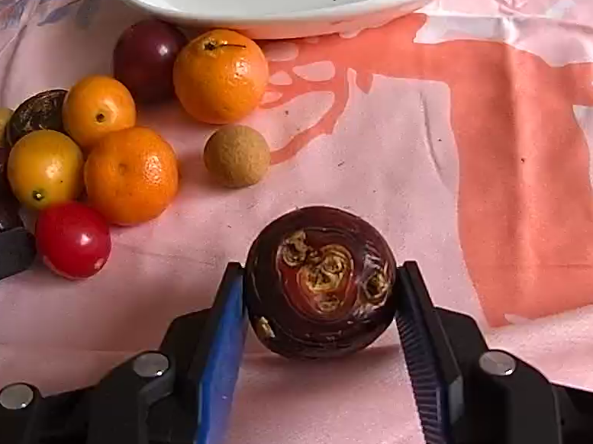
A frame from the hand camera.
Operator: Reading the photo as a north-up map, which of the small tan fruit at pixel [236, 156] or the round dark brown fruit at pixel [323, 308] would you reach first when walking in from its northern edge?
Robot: The small tan fruit.
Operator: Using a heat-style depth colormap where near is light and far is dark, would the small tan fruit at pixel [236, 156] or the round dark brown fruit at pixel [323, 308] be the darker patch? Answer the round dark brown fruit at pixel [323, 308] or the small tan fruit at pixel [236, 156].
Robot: The small tan fruit.
